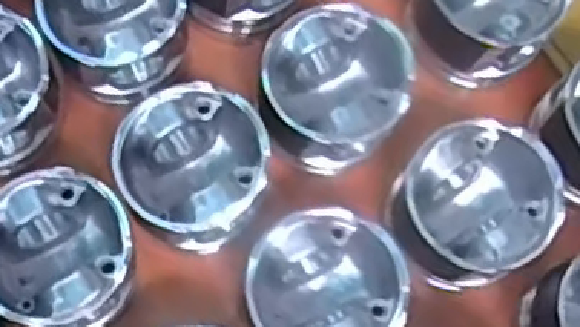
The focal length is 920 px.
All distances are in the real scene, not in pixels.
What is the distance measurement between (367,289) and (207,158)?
0.132 metres

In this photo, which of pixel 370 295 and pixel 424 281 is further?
pixel 424 281

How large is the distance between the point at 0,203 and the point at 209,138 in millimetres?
140

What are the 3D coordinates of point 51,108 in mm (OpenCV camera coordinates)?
(-158, -36, 598)

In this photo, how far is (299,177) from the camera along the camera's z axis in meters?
0.630

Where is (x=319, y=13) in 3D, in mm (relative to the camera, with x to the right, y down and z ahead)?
(19, -95, 585)

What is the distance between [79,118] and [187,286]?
140mm

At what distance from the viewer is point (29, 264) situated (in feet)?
1.881

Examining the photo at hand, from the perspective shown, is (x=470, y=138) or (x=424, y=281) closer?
(x=470, y=138)

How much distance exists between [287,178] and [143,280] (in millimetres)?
118

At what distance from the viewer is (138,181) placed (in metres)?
0.588

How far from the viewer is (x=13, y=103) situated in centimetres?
55.9

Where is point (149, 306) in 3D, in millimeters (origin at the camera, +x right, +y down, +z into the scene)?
(-95, 97, 622)

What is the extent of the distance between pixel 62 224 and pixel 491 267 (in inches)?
10.39

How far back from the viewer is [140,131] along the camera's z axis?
56.3 cm

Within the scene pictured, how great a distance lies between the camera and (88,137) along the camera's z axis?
645mm

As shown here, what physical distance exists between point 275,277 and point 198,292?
0.291 feet

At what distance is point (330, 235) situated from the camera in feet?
1.842

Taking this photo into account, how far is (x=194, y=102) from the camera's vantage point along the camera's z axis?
0.573 m

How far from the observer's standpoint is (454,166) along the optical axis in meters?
0.574
